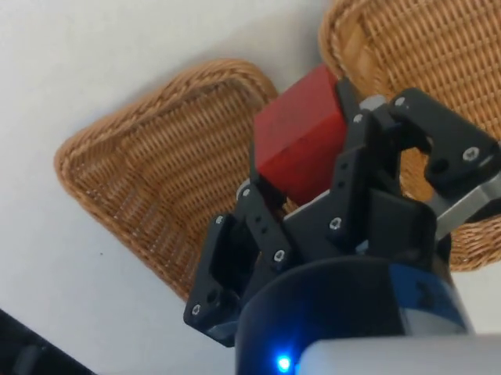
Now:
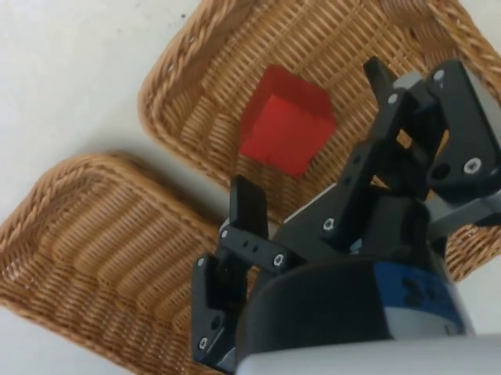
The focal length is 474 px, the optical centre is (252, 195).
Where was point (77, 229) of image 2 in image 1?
[163, 136]
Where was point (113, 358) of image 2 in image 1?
[163, 272]
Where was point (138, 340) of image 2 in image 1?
[184, 260]
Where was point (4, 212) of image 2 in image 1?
[89, 103]
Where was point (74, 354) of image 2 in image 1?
[98, 265]
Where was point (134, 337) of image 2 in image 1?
[182, 256]
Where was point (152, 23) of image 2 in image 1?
out of view
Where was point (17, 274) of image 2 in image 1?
[95, 169]
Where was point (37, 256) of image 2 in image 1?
[113, 156]
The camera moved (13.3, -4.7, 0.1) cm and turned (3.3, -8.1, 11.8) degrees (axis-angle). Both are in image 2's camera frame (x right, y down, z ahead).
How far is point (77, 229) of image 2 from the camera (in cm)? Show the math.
Match in image 1: (163, 136)
Lens distortion: small
Without the rotation = (163, 136) rotated by (-3.3, 8.1, -11.8) degrees = (224, 176)
Disparity in x = 224 - 77 = 147 px
Pixels from centre = 224 - 252 = -28 px
Depth = (focal length · move right - pixels from centre · move ahead) / disparity = (474 · 13.3 - (-28) · 0.1) / 147 = (6304.2 - (-2.8)) / 147 = 6307 / 147 = 42.9 cm
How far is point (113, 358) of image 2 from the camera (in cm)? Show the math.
Match in image 1: (163, 272)
Lens distortion: small
Without the rotation = (163, 272) rotated by (-3.3, 8.1, -11.8) degrees = (250, 309)
Disparity in x = 250 - 113 = 137 px
Pixels from centre = 250 - 252 = -2 px
Depth = (focal length · move right - pixels from centre · move ahead) / disparity = (474 · 13.3 - (-2) · 0.1) / 137 = (6304.2 - (-0.2)) / 137 = 6304.4 / 137 = 46.0 cm
